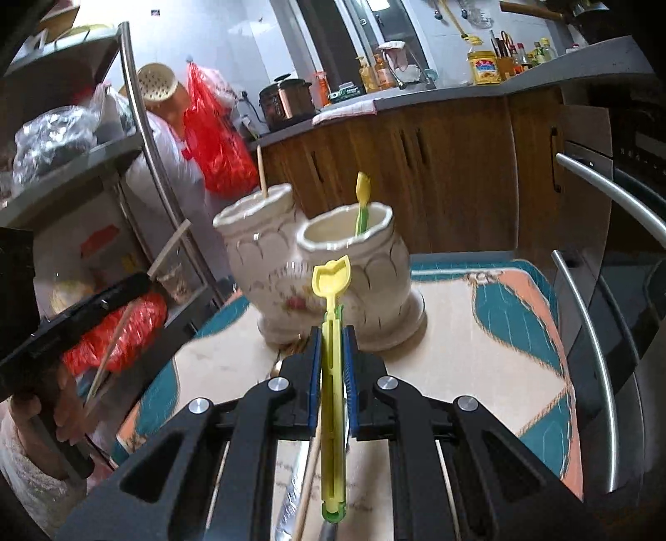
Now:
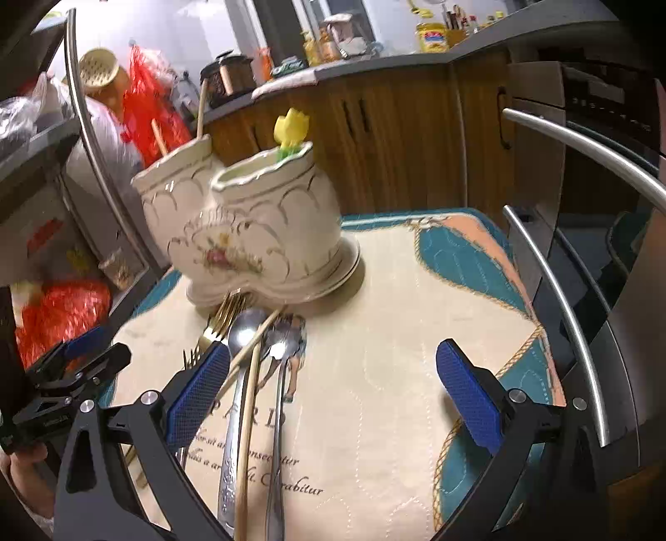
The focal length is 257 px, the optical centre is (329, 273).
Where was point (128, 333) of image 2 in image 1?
[193, 353]
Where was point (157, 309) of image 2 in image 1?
[224, 334]
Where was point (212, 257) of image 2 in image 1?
[292, 303]
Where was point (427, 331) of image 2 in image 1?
[476, 383]
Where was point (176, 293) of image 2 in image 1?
[243, 321]
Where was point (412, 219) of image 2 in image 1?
[470, 273]
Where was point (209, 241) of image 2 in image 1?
[292, 289]
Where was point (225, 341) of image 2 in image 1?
hidden
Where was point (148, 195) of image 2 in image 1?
[232, 240]
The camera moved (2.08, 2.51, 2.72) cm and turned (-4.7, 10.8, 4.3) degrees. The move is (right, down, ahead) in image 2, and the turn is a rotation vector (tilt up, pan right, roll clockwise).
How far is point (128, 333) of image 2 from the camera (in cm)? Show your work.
Match in image 1: (193, 353)
Lens distortion: too large to triangulate
Depth by eye ≈ 24.4 cm
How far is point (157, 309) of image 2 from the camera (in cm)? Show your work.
Match in image 1: (224, 334)
Lens distortion: too large to triangulate
Depth by eye ≈ 26.8 cm
